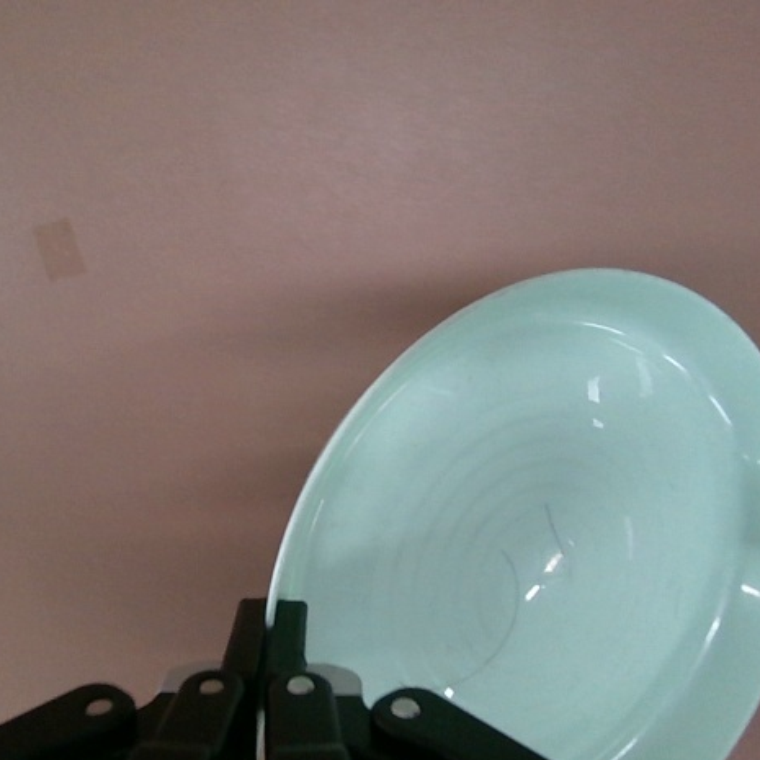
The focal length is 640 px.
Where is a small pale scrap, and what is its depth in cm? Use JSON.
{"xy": [56, 241], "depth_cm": 33.6}
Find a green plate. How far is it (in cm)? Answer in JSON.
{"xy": [546, 530], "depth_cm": 18.1}
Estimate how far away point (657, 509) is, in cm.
19.0
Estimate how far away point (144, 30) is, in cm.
29.9
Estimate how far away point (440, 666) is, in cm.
18.1
